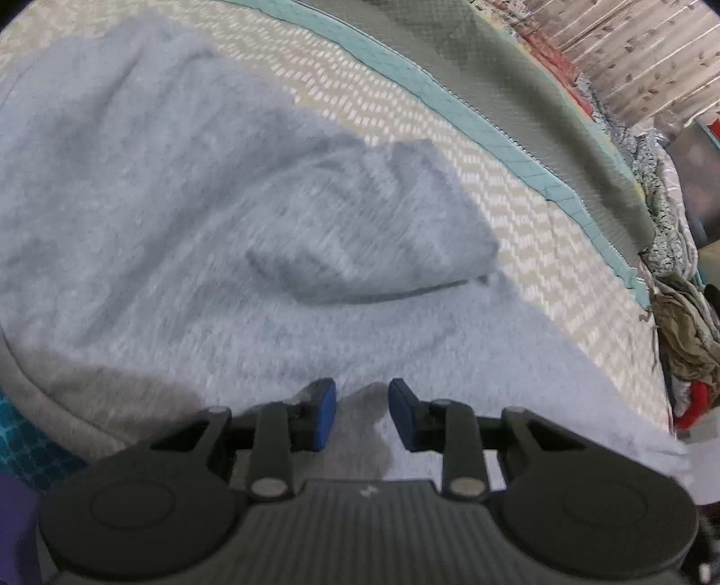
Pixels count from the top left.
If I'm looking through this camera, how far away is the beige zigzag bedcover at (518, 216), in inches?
About 13.0 in
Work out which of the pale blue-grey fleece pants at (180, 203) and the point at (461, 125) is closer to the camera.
The pale blue-grey fleece pants at (180, 203)
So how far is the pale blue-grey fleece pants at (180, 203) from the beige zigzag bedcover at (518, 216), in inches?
About 12.9 in
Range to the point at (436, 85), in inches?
About 14.2 in
